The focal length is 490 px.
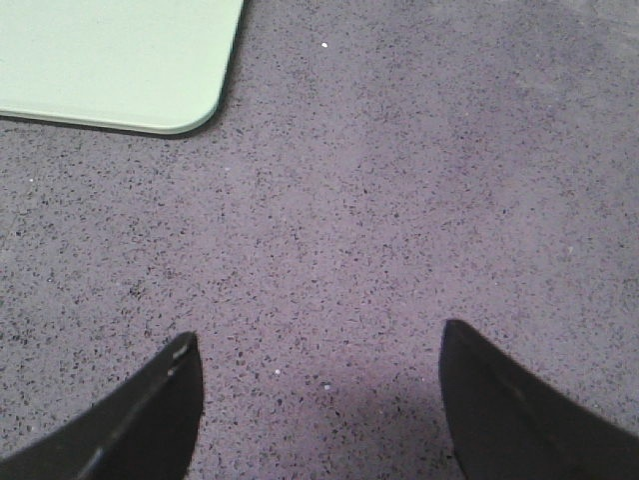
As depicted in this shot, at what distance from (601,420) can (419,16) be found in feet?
1.36

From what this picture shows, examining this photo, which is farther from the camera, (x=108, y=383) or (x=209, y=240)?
(x=209, y=240)

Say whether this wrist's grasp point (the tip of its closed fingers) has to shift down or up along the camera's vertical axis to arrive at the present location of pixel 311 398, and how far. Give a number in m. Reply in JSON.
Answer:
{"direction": "down", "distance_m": 0.058}

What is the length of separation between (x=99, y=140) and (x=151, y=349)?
0.15 metres

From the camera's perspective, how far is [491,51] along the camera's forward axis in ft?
1.34

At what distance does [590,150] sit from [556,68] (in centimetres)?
8.5

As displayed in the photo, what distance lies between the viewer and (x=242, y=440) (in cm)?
24.8

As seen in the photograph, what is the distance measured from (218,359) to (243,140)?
0.15 meters

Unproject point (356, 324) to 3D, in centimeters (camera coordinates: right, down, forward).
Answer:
(2.3, 5.5, 28.2)

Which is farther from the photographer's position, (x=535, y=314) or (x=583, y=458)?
(x=535, y=314)

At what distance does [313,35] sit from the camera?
40.5 cm

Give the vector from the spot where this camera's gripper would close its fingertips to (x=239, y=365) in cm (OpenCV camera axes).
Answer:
(-4.5, 4.2, 15.0)

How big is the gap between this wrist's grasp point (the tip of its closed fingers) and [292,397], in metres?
0.15

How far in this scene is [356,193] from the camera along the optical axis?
0.33m

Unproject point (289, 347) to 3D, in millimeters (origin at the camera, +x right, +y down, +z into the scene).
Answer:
(-15, 66, 273)

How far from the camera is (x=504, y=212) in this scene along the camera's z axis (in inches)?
12.97

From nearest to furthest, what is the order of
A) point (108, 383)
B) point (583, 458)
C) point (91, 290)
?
1. point (583, 458)
2. point (108, 383)
3. point (91, 290)

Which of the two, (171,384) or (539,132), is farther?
(539,132)

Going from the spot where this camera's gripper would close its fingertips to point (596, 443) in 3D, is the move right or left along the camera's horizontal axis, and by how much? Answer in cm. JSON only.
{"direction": "right", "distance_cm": 3.5}

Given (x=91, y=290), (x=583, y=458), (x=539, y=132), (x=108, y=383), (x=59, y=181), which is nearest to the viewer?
(x=583, y=458)

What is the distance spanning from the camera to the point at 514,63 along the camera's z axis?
404mm

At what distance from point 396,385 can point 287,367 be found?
0.06 metres

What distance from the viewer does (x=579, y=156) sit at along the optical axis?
359 millimetres

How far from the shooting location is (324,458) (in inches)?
9.71

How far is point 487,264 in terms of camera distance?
1.013ft

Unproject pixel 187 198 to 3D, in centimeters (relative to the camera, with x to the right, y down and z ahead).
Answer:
(-8.3, -1.9, 31.8)

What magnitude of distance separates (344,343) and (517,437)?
204 mm
